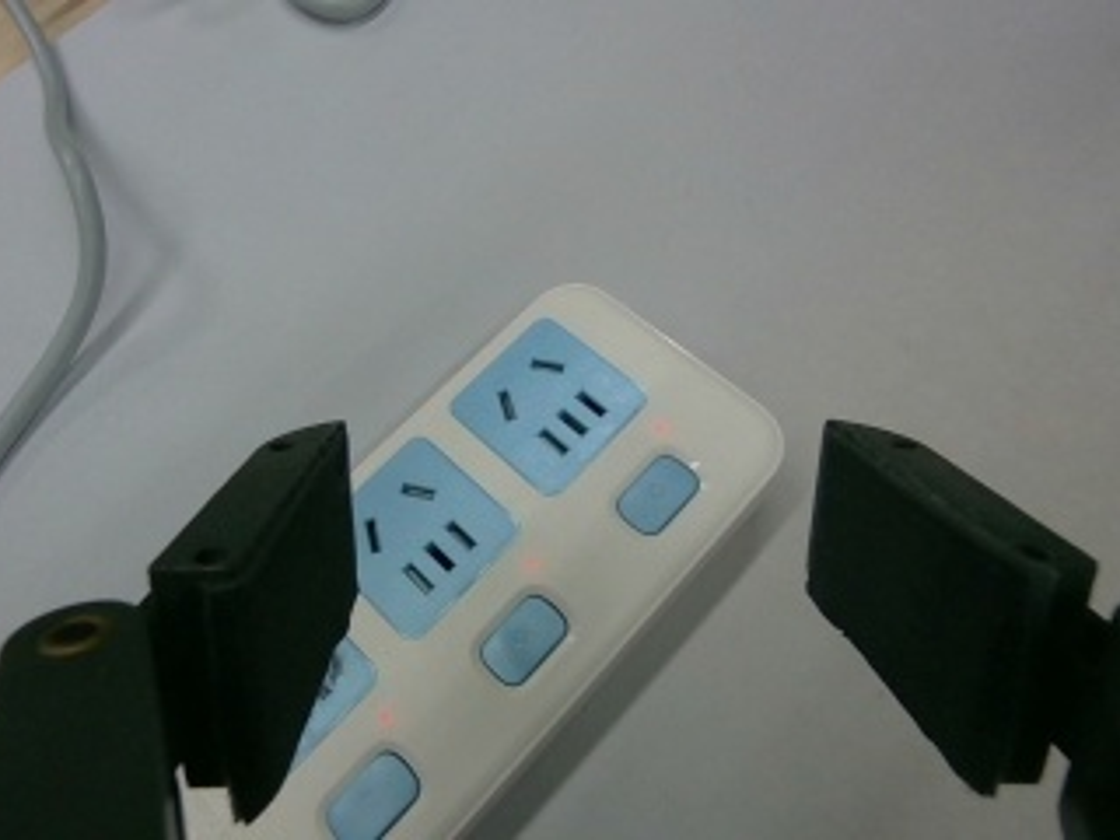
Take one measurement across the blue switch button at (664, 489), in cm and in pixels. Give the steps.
Physical size ≈ 1.9 cm
Endpoints: (630, 524), (689, 465)
Size in pixels = √((689 - 630)² + (524 - 465)²) = 83 px
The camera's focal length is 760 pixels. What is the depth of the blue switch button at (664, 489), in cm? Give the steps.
Depth = focal length × physical size / size in pixels = 760 × 1.9 / 83 = 17.4 cm
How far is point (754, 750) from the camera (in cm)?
17.2
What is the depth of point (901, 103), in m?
0.250
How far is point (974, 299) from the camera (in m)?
0.215
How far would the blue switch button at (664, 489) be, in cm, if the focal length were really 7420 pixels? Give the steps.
Depth = focal length × physical size / size in pixels = 7420 × 1.9 / 83 = 169.9 cm
